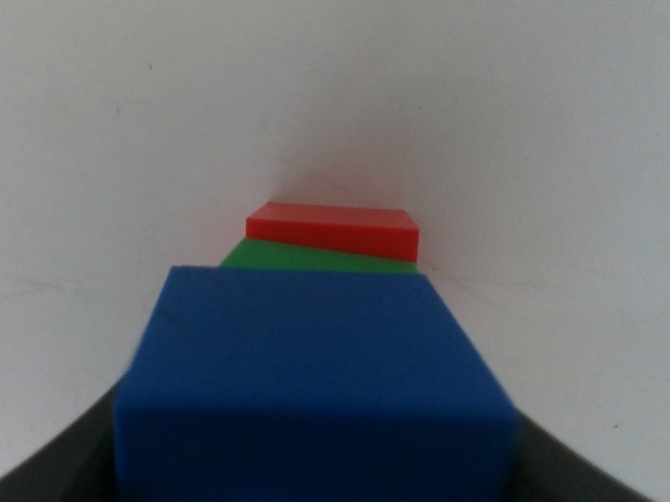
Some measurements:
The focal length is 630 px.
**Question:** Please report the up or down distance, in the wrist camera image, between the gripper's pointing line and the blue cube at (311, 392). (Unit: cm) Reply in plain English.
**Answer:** Jog 1.5cm up.

